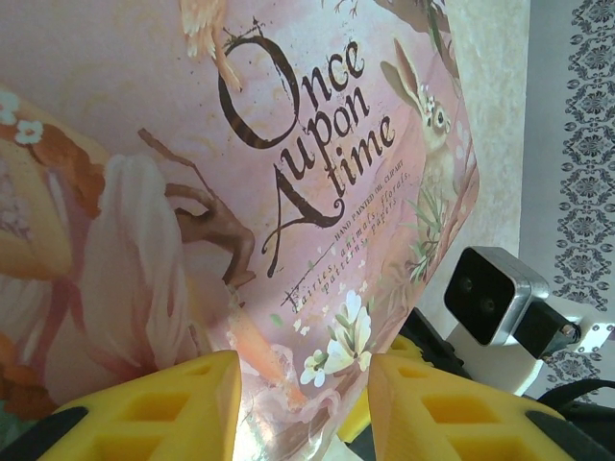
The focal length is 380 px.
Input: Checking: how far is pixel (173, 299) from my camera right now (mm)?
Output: 83mm.
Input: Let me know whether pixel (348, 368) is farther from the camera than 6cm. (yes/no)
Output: Yes.
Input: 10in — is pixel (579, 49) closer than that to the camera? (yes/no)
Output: No.
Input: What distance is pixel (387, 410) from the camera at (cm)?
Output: 7.6cm.
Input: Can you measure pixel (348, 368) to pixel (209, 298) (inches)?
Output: 2.6in.
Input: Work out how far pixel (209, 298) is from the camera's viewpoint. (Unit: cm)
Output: 9.0cm.
